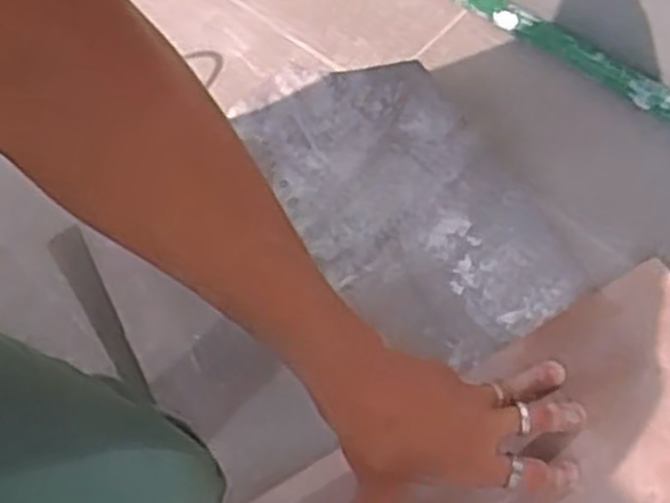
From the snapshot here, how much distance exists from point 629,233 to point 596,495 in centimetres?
20.0

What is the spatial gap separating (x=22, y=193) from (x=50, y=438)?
384 millimetres

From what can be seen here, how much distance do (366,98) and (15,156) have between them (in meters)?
0.387

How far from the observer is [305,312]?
0.389m

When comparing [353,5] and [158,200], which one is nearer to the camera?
[158,200]

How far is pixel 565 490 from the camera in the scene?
0.522 metres

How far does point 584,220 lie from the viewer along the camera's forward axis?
2.078 feet

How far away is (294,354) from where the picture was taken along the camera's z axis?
0.402 meters

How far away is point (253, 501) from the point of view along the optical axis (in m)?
0.554

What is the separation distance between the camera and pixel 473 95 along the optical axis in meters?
0.686

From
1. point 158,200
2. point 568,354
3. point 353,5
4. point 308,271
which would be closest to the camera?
point 158,200

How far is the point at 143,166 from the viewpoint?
31.1cm

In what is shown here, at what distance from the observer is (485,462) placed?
0.487 m

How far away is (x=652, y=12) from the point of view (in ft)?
2.063

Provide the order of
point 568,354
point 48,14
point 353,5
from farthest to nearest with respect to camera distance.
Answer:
point 353,5 > point 568,354 > point 48,14

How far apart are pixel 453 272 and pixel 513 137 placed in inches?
4.78

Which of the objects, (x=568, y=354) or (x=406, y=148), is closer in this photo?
(x=568, y=354)

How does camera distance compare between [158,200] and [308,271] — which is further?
[308,271]

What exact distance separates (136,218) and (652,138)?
466mm

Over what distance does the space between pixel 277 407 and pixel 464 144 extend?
23.6cm

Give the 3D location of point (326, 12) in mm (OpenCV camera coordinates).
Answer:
(-8, -228, 796)

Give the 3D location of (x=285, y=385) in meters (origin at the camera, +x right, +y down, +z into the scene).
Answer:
(-0.033, 0.091, 0.597)

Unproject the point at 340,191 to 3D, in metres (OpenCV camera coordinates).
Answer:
(0.005, -0.048, 0.670)
